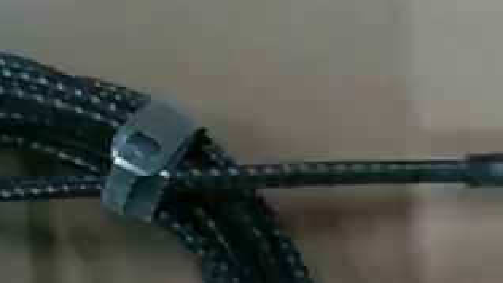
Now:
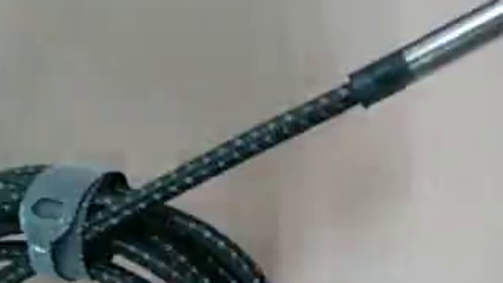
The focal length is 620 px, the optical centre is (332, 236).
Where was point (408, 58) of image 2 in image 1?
moved
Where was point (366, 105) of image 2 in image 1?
moved
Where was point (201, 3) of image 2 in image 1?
out of view
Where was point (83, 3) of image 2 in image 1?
out of view
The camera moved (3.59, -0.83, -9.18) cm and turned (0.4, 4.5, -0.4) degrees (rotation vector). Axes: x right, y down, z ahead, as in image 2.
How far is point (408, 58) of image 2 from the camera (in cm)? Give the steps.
In image 1: it moved, so can't triangulate
Estimated depth ≈ 11.9 cm
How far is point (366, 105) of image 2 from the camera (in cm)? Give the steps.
In image 1: it moved, so can't triangulate
Estimated depth ≈ 12.3 cm
